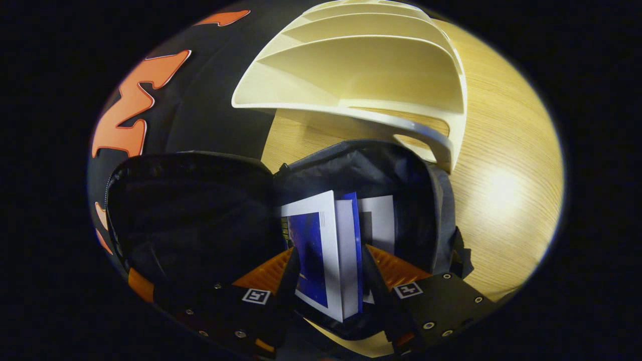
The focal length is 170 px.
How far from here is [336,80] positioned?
0.614 feet

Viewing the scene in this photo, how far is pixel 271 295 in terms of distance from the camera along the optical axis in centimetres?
6.0

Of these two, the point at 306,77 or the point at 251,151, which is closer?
the point at 306,77

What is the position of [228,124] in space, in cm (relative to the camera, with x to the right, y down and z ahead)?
(-25.5, -18.5, 35.5)

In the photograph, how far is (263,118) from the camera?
431 millimetres

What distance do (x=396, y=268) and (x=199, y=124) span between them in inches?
18.97

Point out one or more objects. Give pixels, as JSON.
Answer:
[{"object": "blue-and-white book", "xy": [325, 250]}, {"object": "wooden tabletop", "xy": [502, 190]}]

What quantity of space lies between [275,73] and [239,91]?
0.060 m

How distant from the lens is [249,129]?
410mm

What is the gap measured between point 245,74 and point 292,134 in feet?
0.811

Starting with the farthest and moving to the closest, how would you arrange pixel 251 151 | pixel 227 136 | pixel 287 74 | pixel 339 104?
pixel 251 151, pixel 227 136, pixel 339 104, pixel 287 74

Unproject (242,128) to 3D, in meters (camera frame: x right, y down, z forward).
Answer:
(-0.226, -0.182, 0.391)

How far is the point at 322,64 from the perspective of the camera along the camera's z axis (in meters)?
0.150

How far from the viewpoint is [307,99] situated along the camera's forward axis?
8.41 inches

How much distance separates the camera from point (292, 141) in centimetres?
38.9

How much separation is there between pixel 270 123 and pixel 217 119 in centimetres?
17.7

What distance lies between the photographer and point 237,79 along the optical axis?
30.8cm

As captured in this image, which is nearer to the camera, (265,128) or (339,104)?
(339,104)
